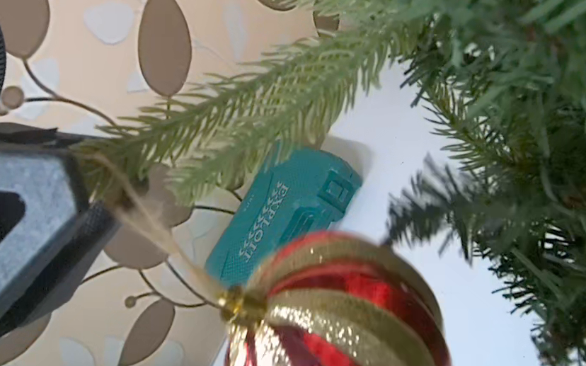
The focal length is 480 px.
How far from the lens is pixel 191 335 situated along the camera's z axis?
0.804 meters

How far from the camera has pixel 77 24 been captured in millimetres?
630

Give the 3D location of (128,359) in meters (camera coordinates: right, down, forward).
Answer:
(-0.260, 0.257, 0.749)

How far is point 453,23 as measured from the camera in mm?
102

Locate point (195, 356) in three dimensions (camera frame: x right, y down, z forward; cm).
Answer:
(-16.6, 27.2, 81.4)

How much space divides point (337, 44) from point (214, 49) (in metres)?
0.652

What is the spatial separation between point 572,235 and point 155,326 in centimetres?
71.1

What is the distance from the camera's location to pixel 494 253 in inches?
6.90

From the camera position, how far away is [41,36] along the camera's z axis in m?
0.609

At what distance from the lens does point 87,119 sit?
65.4 centimetres

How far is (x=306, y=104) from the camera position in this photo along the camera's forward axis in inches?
4.98

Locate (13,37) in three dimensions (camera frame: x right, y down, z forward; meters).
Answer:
(-0.362, -0.177, 0.592)

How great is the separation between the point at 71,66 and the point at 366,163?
1.394 feet

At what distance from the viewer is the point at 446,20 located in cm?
10.3

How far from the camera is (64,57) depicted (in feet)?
2.056
